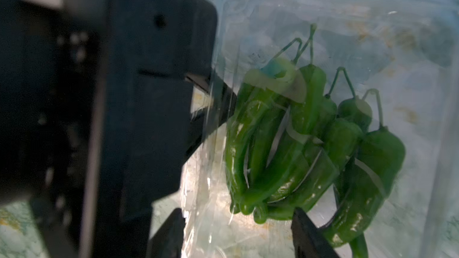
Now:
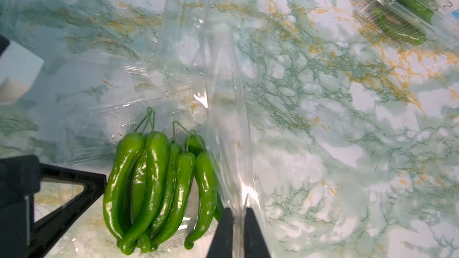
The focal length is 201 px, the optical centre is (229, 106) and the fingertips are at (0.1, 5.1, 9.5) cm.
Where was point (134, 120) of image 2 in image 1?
[279, 34]
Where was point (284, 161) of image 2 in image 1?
out of view
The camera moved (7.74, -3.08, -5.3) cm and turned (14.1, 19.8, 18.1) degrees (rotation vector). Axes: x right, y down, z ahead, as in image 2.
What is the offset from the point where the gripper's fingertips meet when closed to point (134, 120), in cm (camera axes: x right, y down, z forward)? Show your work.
Same point in image 1: (279, 34)
Lens distortion: small
Corrected for the turn = (279, 34) rotated by (-14.1, -19.8, -18.1) degrees = (193, 86)
Parallax in x = 193 - 134 = 59 px
Pixels from centre = 193 - 229 = -36 px
Depth = (focal length * move right - pixels from centre * move ahead) / parallax = (201 * 7.74 - (-36) * (-5.3)) / 59 = (1555.74 - 190.8) / 59 = 1364.94 / 59 = 23.1 cm
Right of the camera ~ -11.1 cm
Down from the camera ~ 1.5 cm
From the fingertips = (right, down, depth) - fingertips = (-11.1, 1.5, 23.1) - (0.1, 5.1, 9.5) = (-11.2, -3.6, 13.6) cm
Is that point where the fingertips would close? no
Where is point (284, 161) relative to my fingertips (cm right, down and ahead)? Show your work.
Same point in image 1: out of view, so can't triangulate
Depth by eye ~ 27.1 cm
Right of the camera ~ 7.4 cm
Down from the camera ~ 6.9 cm
From the fingertips = (right, down, depth) - fingertips = (7.4, 6.9, 27.1) - (0.1, 5.1, 9.5) = (7.3, 1.8, 17.6) cm
Is that point where the fingertips would close? no
